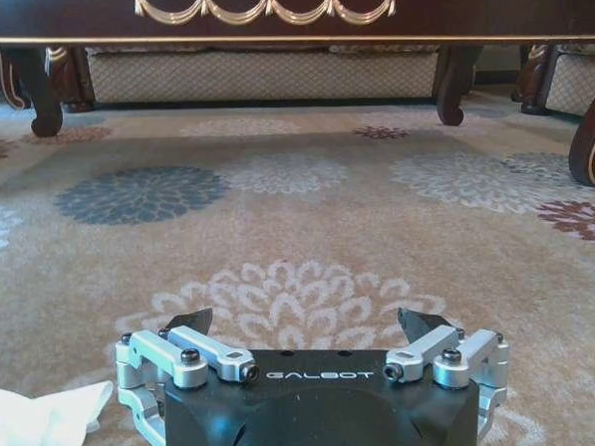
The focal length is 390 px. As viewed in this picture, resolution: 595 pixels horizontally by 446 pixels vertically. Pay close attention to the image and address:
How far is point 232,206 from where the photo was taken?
798 millimetres

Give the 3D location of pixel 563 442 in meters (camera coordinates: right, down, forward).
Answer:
(0.228, 0.189, 0.336)

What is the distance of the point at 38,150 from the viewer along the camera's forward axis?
3.880ft

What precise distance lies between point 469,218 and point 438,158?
41.2 centimetres

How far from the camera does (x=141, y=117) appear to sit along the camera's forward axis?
5.474 feet

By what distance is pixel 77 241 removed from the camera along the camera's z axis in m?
0.66

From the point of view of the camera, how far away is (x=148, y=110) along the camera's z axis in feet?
6.07

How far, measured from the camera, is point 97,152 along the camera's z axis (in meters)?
1.16

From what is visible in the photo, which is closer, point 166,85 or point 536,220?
point 536,220

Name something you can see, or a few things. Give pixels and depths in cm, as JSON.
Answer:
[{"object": "paper", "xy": [39, 417], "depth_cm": 32.1}]

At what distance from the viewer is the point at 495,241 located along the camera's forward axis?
0.67 metres

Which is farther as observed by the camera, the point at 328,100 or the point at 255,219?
the point at 328,100

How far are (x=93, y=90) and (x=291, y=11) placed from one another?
4.760ft

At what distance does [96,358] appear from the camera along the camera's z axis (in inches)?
16.30

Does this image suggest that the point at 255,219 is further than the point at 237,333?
Yes

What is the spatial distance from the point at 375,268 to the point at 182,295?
0.920 ft

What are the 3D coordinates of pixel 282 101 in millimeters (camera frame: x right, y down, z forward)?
(-74, -601, 1924)

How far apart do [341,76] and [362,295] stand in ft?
5.11
